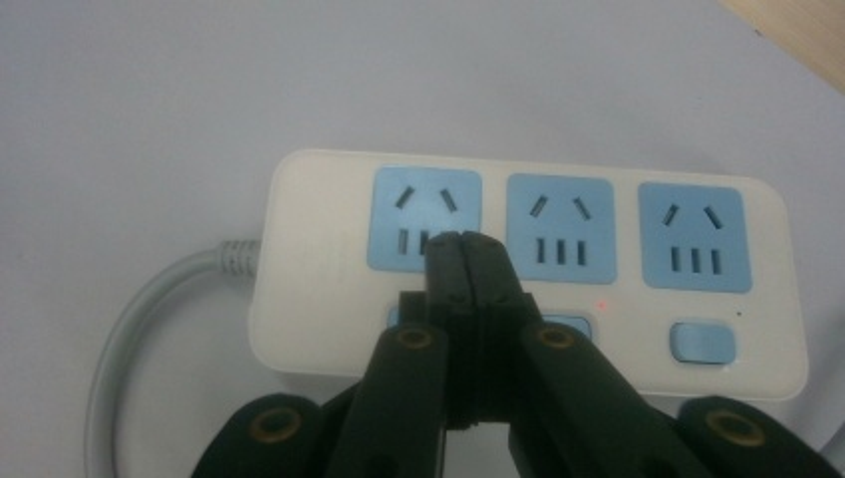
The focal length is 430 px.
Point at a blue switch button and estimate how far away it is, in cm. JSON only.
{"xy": [702, 343], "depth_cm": 12.7}
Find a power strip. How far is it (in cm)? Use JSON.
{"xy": [650, 251], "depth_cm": 13.4}
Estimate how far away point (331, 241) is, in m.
0.134
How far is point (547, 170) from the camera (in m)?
0.140
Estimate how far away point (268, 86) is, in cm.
17.9
